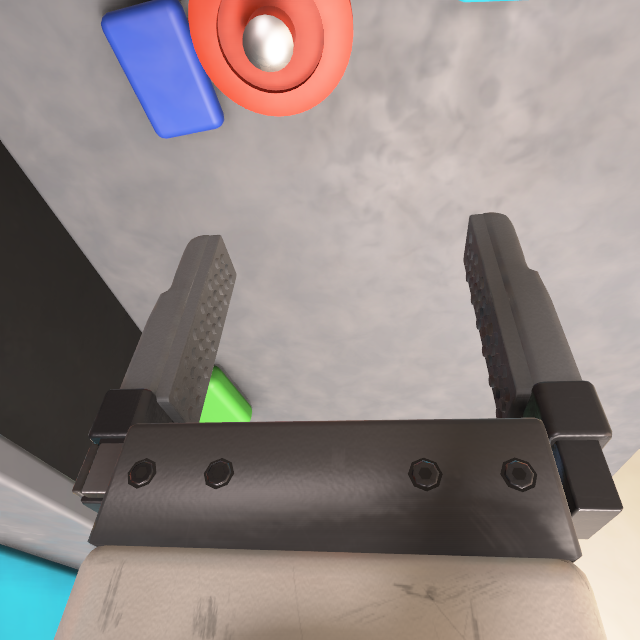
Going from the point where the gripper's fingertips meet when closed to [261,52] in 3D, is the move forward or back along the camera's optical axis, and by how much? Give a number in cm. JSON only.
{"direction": "forward", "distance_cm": 9.2}

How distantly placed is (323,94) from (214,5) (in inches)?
2.73

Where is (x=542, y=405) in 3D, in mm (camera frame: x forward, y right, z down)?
(78, 40, 15)

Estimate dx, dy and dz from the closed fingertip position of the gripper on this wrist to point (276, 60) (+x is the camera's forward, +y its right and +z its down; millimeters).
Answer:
(95, -29, -111)

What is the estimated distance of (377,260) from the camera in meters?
0.47

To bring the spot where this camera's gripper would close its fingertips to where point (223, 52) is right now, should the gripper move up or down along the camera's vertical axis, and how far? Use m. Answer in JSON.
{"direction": "up", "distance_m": 0.123}

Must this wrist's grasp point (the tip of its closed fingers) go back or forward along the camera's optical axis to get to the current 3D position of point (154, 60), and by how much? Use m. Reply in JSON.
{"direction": "forward", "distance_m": 0.185}

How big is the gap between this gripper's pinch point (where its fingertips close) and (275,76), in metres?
0.17

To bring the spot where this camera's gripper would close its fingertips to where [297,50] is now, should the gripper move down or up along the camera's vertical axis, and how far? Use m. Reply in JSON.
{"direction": "up", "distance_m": 0.123}

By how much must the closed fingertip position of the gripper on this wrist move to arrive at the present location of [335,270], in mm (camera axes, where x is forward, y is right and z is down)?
(360, 11, -34)

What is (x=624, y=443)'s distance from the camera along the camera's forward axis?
2.559ft

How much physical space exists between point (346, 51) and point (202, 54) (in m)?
0.08

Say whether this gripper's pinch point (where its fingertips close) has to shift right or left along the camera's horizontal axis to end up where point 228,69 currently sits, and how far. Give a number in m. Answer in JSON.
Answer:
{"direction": "left", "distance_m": 0.057}

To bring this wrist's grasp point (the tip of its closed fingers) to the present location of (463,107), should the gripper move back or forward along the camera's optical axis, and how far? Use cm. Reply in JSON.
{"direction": "forward", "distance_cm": 21.7}

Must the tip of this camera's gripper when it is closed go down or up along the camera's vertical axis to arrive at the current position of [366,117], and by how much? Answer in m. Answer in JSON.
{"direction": "up", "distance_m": 0.143}

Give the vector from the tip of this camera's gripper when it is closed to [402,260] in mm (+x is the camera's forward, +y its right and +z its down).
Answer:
(344, 82, -43)

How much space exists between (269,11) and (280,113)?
5.4cm

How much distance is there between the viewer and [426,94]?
1.114 feet

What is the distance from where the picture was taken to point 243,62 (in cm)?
24.1

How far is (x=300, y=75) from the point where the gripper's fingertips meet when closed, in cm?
16.5
